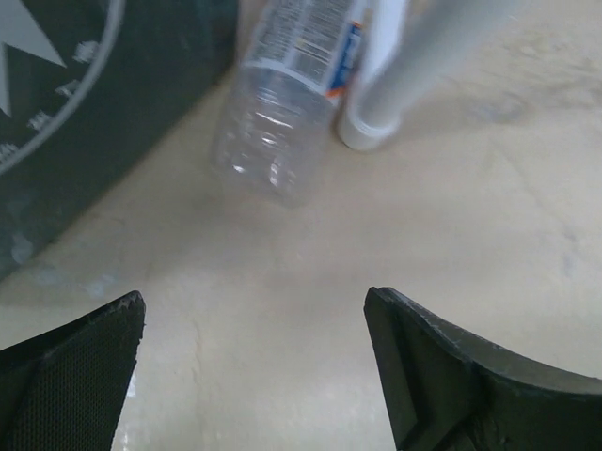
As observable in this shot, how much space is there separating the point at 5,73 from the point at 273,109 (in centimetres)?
15.0

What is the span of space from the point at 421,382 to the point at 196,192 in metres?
0.223

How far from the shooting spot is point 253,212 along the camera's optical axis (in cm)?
28.9

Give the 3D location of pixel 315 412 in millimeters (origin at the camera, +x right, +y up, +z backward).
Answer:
(10, -131, -283)

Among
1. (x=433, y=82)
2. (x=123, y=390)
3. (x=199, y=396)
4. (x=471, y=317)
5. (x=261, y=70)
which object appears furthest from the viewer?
(x=471, y=317)

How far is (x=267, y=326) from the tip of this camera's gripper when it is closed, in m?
0.144

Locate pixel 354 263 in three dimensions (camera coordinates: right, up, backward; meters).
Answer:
(0.038, -0.028, -0.294)

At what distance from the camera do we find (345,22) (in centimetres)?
24.4

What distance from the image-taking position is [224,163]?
0.897 ft

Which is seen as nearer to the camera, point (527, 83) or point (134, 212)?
point (134, 212)

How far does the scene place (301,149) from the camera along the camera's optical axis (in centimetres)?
27.0

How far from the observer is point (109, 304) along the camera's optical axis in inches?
4.73

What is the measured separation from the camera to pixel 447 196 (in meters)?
0.307

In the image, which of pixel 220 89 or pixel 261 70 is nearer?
pixel 261 70

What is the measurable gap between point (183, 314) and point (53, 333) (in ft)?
0.608

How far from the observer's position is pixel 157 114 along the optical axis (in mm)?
246

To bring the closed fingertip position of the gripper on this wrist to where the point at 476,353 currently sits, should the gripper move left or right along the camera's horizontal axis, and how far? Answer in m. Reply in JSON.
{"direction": "right", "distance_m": 0.052}

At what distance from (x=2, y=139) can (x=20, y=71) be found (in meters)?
0.032

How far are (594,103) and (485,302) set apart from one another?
0.598 ft

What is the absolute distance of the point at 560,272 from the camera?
31.2 centimetres

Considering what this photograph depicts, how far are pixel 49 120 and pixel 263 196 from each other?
0.154 meters

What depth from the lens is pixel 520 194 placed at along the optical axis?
1.029 ft

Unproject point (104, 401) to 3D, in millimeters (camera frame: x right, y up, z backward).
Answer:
(-54, -49, -108)

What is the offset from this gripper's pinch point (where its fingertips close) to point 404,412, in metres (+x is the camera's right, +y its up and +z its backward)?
(0.043, -0.026, 0.036)

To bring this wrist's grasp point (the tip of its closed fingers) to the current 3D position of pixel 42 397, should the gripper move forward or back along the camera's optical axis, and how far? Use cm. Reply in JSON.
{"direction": "back", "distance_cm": 6.9}

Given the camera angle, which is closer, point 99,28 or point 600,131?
point 99,28

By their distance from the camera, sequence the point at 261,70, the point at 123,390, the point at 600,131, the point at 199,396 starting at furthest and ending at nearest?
the point at 600,131 → the point at 199,396 → the point at 261,70 → the point at 123,390
